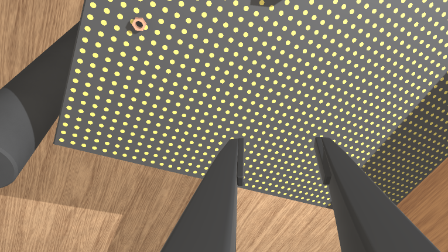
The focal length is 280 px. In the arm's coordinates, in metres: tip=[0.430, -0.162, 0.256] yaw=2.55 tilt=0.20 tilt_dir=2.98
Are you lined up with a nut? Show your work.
Nut: pixel (136, 26)
Where the gripper would land: (219, 3)
Gap right in the picture ≈ -0.095 m
Gap up in the picture ≈ -0.019 m
Picture right, in the arm's axes = (cos(yaw), sin(yaw)) = (cos(2.55), sin(2.55)) = (-0.830, 0.558)
Picture up, in the arm's axes = (-sin(yaw), cos(yaw)) = (-0.558, -0.830)
Move = gap right · picture right + gap up · picture up = -0.095 · (-0.830, 0.558) + (-0.019) · (-0.558, -0.830) = (0.089, -0.037) m
Goal = tip + move = (0.430, -0.162) + (0.089, -0.037) = (0.519, -0.199) m
Distance to move = √(0.089² + (-0.037)²) = 0.096 m
Lined up (within 0.02 m)? 0.096 ≥ 0.02, so no
